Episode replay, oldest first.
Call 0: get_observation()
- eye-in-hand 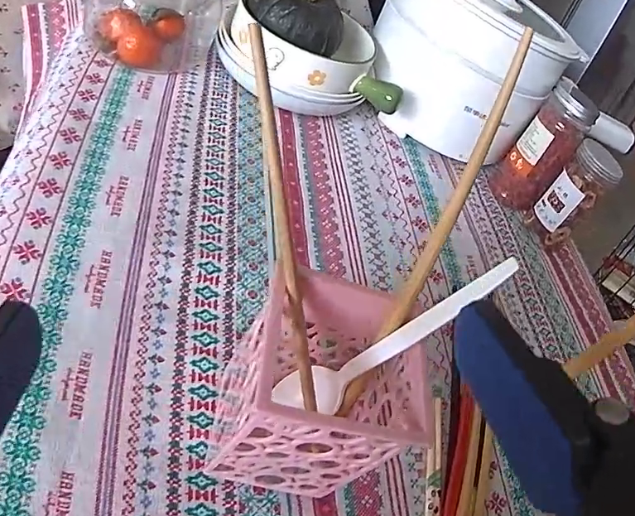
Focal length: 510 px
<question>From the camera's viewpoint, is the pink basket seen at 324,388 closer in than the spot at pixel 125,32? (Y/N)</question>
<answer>Y</answer>
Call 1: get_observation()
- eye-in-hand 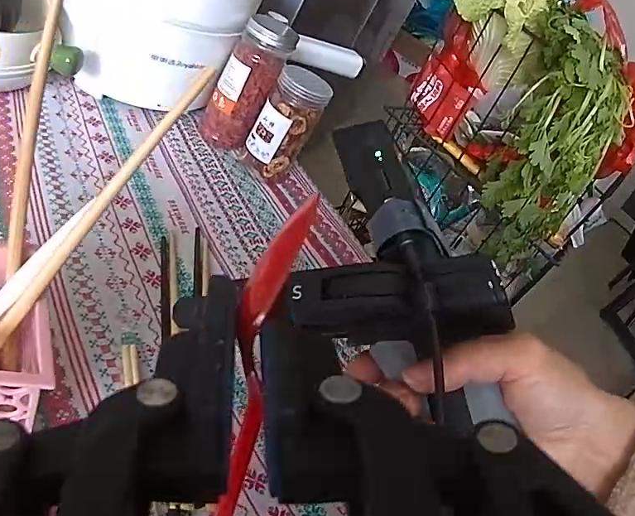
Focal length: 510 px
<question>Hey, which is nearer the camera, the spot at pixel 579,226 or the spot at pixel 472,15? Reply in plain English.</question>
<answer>Of the spot at pixel 472,15 and the spot at pixel 579,226, the one nearer the lens is the spot at pixel 472,15.</answer>
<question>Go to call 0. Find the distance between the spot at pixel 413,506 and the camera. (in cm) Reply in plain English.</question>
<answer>The distance from the camera to the spot at pixel 413,506 is 28.3 centimeters.</answer>
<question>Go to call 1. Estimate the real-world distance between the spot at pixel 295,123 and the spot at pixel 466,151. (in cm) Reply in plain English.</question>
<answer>A straight line from the spot at pixel 295,123 to the spot at pixel 466,151 would be 23.2 centimeters long.</answer>
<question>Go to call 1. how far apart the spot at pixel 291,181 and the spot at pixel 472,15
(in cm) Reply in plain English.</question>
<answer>Going straight from the spot at pixel 291,181 to the spot at pixel 472,15 covers 28.0 centimeters.</answer>
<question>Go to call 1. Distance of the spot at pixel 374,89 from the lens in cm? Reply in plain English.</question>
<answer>The photo places the spot at pixel 374,89 at a depth of 228.4 centimeters.</answer>
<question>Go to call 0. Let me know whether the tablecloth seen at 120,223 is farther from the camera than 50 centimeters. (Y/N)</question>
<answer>N</answer>
